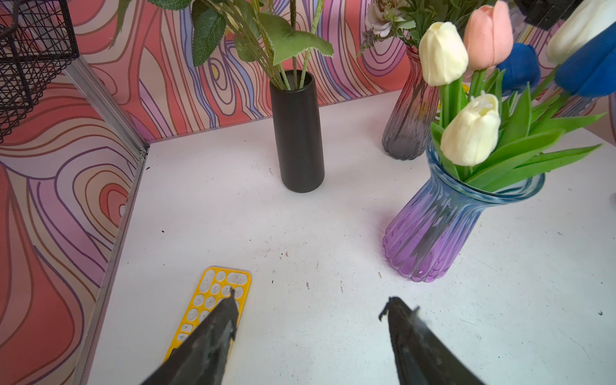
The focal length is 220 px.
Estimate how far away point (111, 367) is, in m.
0.305
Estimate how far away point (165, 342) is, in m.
0.319
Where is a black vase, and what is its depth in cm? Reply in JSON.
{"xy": [296, 103], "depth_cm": 32.4}
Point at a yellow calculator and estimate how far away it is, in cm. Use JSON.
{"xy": [221, 279], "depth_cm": 36.1}
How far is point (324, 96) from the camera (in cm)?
67.6
